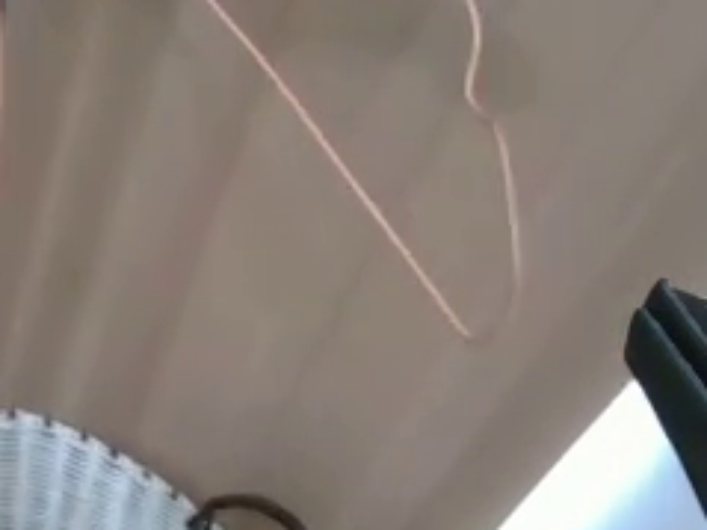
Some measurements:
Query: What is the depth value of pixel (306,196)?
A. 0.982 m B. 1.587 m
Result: A. 0.982 m
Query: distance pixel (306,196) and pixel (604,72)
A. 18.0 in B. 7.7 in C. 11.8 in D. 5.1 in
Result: C. 11.8 in
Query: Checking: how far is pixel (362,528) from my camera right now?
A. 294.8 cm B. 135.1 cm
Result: B. 135.1 cm
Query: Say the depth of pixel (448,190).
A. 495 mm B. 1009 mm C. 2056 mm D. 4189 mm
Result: B. 1009 mm
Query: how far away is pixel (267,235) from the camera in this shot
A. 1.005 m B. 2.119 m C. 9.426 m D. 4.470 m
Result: A. 1.005 m
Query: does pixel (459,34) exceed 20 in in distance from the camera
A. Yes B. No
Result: A. Yes
